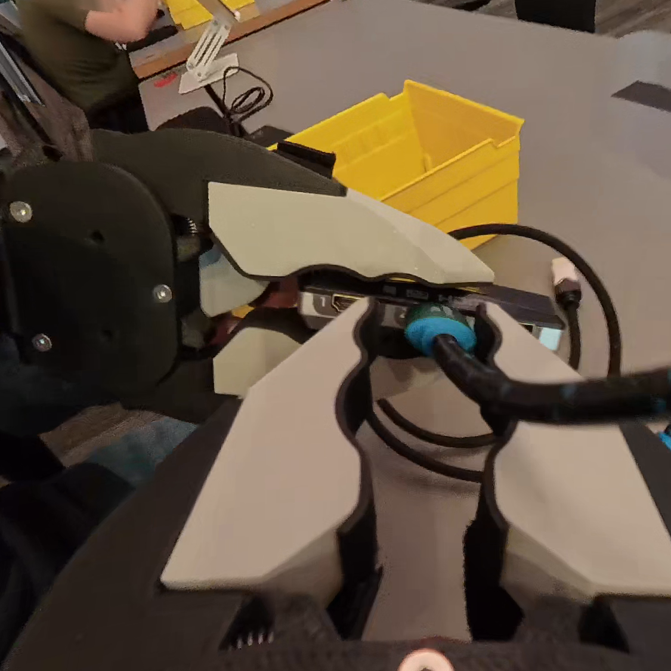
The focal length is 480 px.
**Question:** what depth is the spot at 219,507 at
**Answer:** 7.6 cm

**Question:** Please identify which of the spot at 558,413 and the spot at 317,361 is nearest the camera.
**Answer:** the spot at 558,413

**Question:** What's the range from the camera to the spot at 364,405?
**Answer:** 10.8 cm

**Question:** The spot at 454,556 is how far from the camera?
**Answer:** 26.9 cm

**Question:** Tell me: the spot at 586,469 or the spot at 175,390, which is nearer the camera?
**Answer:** the spot at 586,469

